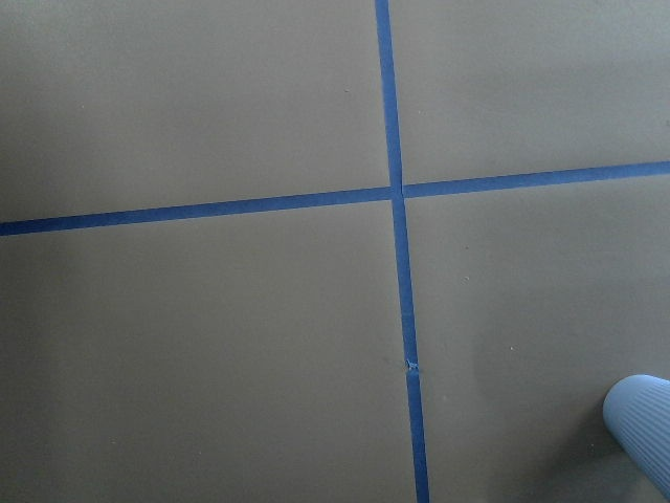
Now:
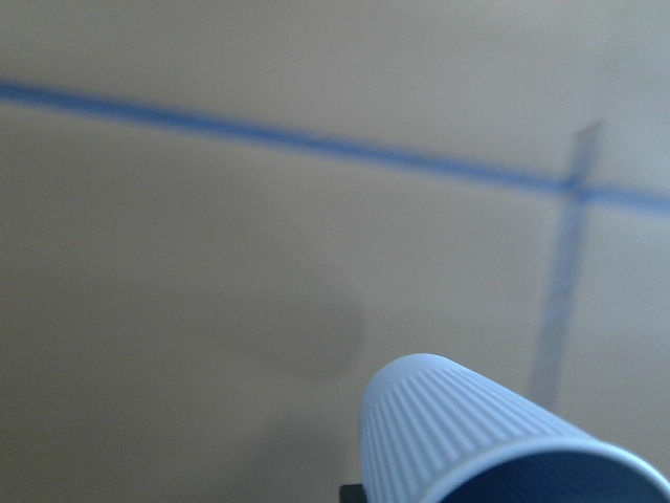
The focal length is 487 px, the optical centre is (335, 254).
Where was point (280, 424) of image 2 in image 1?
out of view
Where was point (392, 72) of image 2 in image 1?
out of view
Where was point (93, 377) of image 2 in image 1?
[633, 336]
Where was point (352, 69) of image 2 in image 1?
out of view
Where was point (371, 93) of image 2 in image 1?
out of view
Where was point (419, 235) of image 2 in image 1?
out of view
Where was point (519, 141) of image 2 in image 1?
out of view
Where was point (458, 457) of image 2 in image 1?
out of view
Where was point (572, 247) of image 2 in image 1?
out of view
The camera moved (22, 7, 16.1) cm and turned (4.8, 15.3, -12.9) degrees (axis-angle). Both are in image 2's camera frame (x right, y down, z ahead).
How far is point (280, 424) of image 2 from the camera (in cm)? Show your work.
Match in image 1: out of view, so can't triangulate
Depth ~ 26.6 cm
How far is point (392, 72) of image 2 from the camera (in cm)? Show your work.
Match in image 1: out of view, so can't triangulate
Depth ~ 27.9 cm
